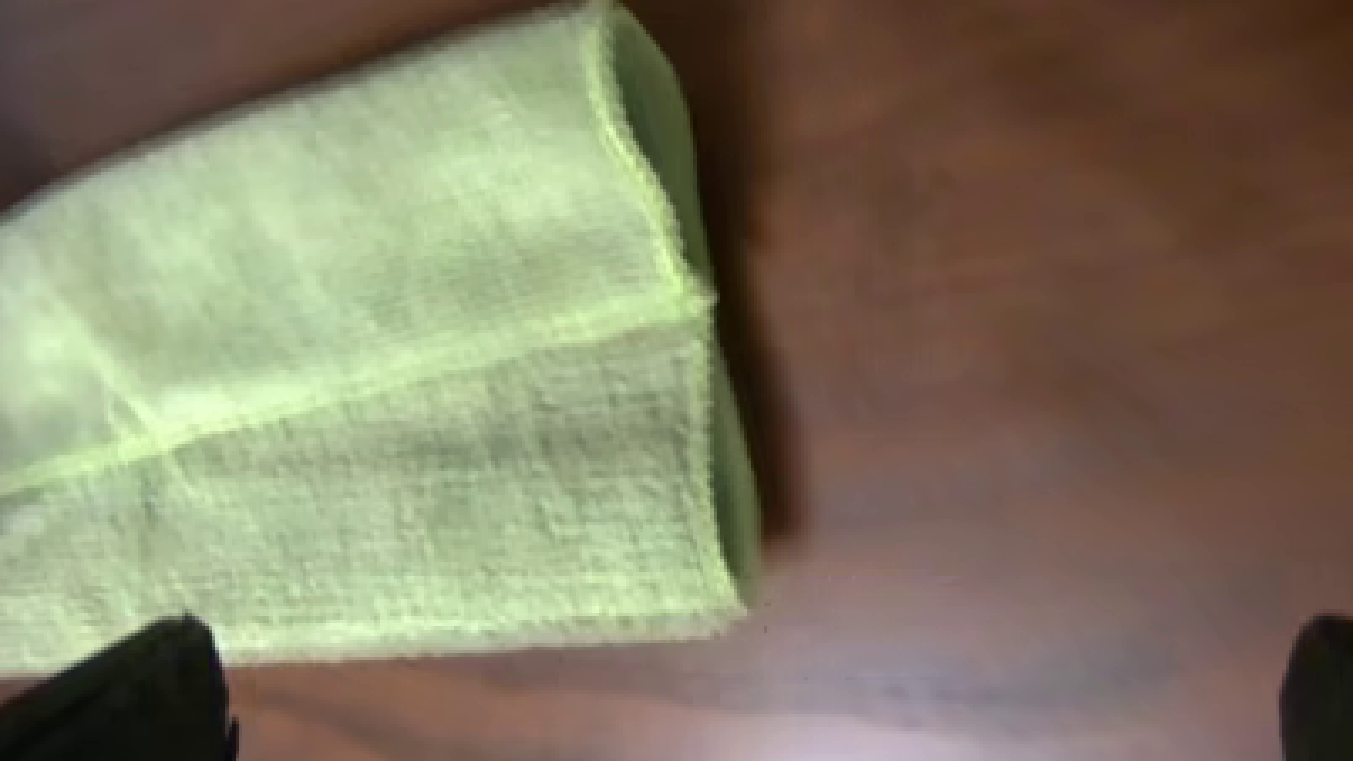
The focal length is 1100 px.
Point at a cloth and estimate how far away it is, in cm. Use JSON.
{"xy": [301, 378], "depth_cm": 22.3}
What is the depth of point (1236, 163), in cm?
15.5
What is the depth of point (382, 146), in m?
0.199
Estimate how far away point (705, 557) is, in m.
0.183
